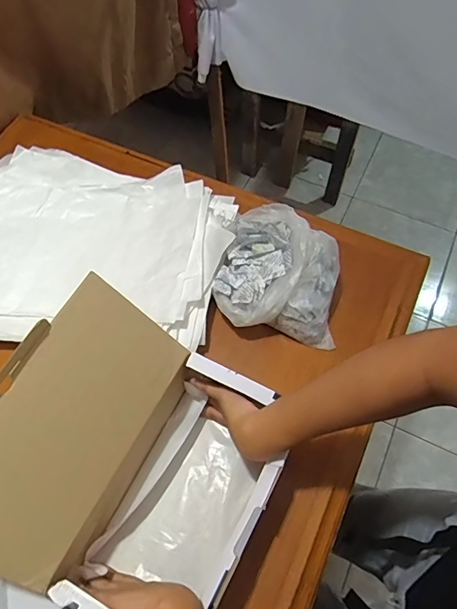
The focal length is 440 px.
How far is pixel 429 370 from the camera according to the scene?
328 millimetres

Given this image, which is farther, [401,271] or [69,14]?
[69,14]

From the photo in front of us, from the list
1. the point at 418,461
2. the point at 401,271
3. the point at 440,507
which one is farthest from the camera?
the point at 418,461

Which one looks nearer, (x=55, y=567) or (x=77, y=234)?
(x=55, y=567)

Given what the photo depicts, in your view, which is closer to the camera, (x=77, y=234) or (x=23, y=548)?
(x=23, y=548)

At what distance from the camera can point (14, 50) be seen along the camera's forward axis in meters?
0.770

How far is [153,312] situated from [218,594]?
333 mm

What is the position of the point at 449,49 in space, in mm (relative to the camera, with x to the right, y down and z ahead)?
(348, -400, 736)

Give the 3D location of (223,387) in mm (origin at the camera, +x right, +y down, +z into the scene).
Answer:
(-7, 95, 487)

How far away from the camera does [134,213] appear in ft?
2.251

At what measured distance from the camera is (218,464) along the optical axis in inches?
21.01

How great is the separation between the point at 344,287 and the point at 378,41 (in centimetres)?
44.4

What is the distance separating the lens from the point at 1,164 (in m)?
0.730

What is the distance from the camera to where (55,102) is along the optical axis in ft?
2.852

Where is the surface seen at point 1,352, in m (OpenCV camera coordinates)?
(-0.316, 0.069, 0.599)

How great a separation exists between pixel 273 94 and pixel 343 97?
0.443 feet

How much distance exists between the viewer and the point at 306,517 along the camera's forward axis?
19.95 inches

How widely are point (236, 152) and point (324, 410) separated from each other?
140.3 centimetres

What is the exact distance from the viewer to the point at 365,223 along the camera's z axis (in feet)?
5.326

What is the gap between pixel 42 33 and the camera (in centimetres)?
75.9

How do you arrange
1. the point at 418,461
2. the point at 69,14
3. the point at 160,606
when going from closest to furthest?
the point at 160,606
the point at 69,14
the point at 418,461

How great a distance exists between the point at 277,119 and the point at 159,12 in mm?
631

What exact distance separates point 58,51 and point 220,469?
2.484 feet
